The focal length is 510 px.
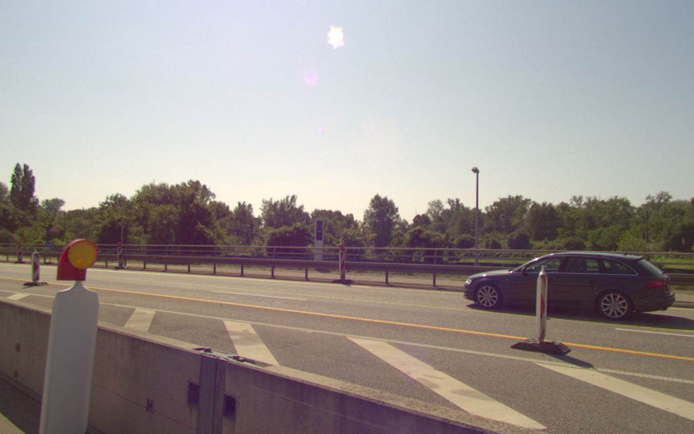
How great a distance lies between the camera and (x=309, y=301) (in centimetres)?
1449

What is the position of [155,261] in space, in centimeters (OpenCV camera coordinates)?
(-1044, 236, 2748)

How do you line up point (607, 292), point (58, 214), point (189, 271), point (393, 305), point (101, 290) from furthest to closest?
1. point (58, 214)
2. point (189, 271)
3. point (101, 290)
4. point (393, 305)
5. point (607, 292)

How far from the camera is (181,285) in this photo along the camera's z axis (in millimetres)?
19242

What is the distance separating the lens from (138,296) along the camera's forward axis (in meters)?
15.7

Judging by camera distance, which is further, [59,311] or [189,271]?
[189,271]

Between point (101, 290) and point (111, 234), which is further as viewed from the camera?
point (111, 234)

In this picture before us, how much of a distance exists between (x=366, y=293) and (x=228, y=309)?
17.1 feet

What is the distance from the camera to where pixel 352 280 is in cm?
2068

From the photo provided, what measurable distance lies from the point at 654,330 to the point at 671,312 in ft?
2.78

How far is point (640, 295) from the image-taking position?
10.8m

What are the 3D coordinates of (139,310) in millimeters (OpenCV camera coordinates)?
(-5122, 2253, 12436)

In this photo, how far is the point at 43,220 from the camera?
50.7m

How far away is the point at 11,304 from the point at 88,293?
294 centimetres

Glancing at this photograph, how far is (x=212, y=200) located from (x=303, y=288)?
21089mm

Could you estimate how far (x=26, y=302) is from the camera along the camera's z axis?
555 inches

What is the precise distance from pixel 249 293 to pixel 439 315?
7.17 metres

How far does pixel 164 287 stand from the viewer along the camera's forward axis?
18.5 m

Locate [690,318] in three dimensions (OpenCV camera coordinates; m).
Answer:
(6.84, 1.97, 10.30)

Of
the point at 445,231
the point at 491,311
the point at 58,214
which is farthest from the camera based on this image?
the point at 58,214

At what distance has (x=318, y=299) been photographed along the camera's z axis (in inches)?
577

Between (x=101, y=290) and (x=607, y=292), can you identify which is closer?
(x=607, y=292)

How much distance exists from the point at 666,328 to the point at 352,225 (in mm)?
17607
